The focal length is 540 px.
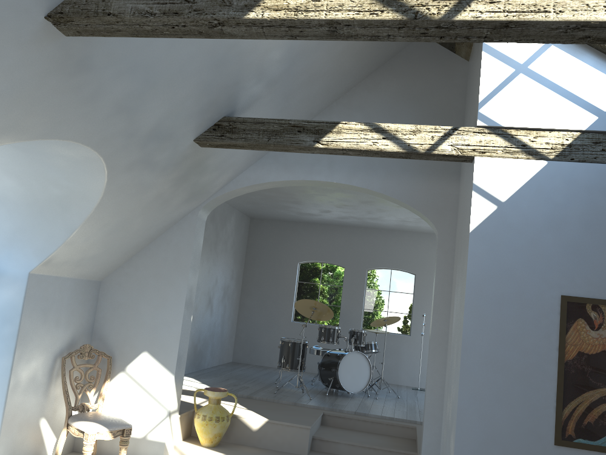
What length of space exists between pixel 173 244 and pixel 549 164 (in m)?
3.82

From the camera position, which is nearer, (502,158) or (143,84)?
(143,84)

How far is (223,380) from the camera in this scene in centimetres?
836

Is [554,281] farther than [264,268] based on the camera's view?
No

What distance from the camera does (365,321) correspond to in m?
10.5

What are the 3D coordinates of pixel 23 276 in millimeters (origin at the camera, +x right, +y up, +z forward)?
(-2510, -439, 4848)

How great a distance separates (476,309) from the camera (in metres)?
3.99

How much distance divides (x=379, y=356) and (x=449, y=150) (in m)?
6.80

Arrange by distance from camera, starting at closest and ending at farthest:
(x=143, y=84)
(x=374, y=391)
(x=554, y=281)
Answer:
(x=143, y=84), (x=554, y=281), (x=374, y=391)

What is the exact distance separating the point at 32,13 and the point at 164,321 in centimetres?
372

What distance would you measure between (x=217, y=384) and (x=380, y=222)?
4.12 m

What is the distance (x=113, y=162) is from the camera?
4.21 meters

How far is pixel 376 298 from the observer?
10578 millimetres

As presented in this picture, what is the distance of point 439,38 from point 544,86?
2.08 metres

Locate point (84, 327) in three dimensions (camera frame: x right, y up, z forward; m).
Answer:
(-2.33, -1.06, 5.74)

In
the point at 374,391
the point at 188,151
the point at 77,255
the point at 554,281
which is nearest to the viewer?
the point at 554,281

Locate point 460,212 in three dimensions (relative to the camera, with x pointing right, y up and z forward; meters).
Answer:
(1.49, 0.15, 5.08)

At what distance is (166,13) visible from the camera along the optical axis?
2.62 metres

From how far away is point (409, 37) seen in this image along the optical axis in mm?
2519

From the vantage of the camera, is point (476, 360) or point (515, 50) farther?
point (515, 50)

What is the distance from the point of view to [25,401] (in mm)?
4928

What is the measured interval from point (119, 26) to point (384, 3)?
1.34 meters

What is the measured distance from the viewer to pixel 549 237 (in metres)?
3.98
